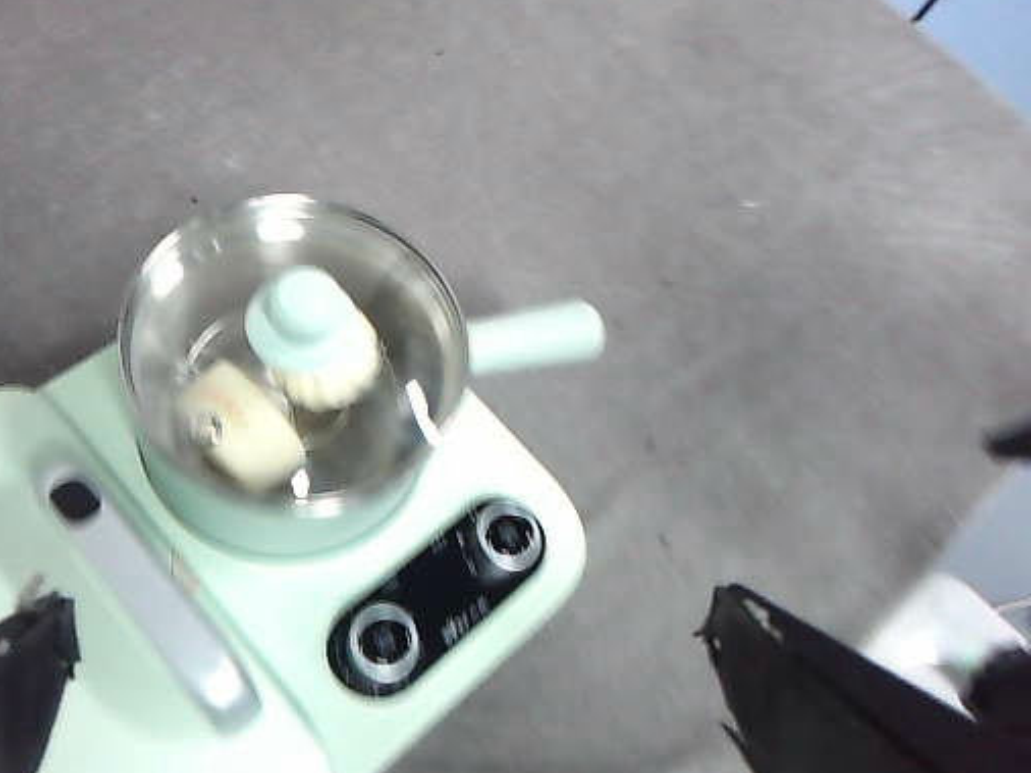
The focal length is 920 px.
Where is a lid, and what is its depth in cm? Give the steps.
Location: (294, 355)
Edge pixels: (127, 307), (457, 399)
Apparent span = √((457 − 127)² + (399 − 307)²) = 343 px
Actual span ≈ 15.3 cm
Depth = focal length × actual span ÷ apparent span = 920 × 15.3 ÷ 343 = 41.0 cm
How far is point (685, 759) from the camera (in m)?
0.51
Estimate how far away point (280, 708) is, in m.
0.41
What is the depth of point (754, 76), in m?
0.74
